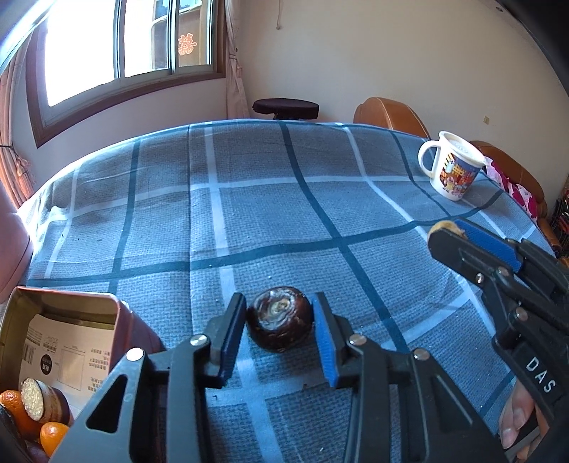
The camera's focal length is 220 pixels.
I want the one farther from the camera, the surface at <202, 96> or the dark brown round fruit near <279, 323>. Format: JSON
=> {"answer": "surface at <202, 96>"}
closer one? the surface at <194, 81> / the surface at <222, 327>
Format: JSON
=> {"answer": "surface at <222, 327>"}
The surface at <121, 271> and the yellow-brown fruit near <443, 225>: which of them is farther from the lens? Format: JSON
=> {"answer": "surface at <121, 271>"}
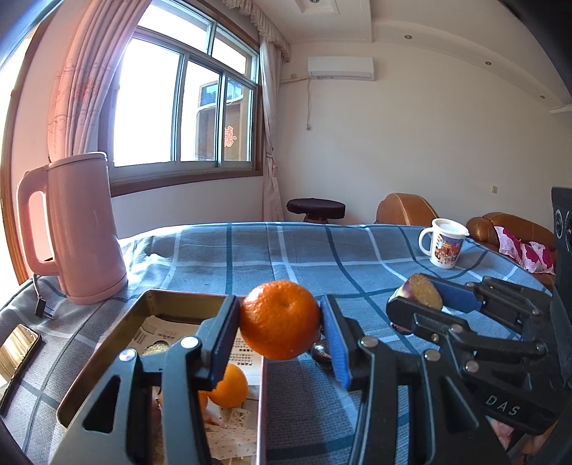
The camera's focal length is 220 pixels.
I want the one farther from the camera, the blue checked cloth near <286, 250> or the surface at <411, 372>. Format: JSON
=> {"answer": "blue checked cloth near <286, 250>"}
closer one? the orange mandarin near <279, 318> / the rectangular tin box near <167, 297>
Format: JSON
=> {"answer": "orange mandarin"}
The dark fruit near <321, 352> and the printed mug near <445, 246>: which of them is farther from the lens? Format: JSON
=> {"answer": "printed mug"}
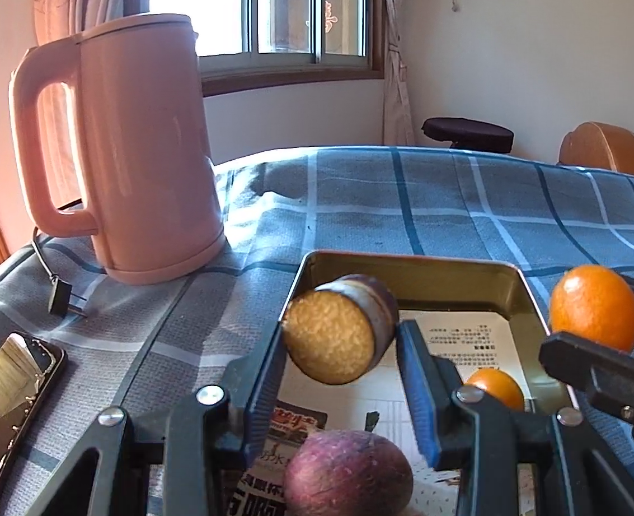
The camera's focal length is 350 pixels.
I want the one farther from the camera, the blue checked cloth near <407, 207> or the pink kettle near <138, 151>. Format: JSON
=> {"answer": "blue checked cloth"}
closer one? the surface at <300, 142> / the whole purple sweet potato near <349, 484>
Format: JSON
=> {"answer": "whole purple sweet potato near <349, 484>"}
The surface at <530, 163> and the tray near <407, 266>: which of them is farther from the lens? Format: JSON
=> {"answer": "surface at <530, 163>"}
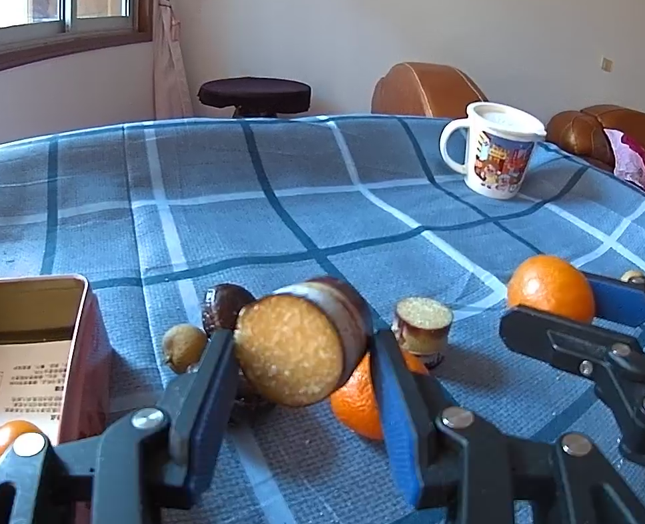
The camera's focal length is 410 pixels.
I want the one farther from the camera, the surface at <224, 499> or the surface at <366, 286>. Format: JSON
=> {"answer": "surface at <366, 286>"}
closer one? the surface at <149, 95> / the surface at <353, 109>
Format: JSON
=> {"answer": "surface at <149, 95>"}
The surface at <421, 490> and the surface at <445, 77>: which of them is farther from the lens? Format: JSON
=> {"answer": "surface at <445, 77>"}
